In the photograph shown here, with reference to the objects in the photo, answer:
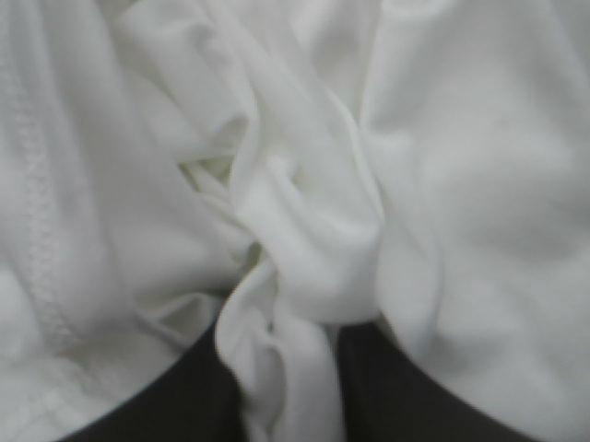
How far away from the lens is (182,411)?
0.065 metres

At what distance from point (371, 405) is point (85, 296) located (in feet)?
0.213

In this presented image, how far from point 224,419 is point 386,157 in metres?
0.069

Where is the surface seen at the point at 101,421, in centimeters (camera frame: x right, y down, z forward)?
(-2.6, 3.0, 6.3)

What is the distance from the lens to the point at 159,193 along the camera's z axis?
0.104m

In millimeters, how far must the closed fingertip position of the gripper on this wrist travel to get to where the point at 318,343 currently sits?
31

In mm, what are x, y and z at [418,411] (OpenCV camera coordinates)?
(18, 30, 65)

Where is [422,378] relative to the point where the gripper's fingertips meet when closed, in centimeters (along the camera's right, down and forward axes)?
(2.0, -0.2, -4.5)

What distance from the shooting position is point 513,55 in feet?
0.382

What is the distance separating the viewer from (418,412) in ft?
0.214

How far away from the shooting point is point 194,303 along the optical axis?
0.106 metres

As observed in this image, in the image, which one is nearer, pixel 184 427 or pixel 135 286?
pixel 184 427

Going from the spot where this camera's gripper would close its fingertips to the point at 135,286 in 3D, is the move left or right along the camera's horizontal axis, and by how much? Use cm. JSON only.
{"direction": "left", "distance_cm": 3.6}

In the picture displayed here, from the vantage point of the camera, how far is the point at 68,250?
0.326 ft

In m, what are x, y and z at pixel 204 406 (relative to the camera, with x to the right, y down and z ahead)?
(-0.013, 0.030, 0.067)

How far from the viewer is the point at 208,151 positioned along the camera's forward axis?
10.6cm

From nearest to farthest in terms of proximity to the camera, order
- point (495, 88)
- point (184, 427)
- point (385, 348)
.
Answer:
point (184, 427) → point (385, 348) → point (495, 88)

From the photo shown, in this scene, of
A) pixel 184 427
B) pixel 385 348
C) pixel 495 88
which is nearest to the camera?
pixel 184 427

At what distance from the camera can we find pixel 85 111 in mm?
102

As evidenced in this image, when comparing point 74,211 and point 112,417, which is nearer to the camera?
point 112,417

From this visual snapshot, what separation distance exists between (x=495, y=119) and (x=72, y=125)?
0.101 meters

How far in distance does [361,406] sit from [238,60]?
0.078m

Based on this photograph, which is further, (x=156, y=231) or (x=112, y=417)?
(x=156, y=231)

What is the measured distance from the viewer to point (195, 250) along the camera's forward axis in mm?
104
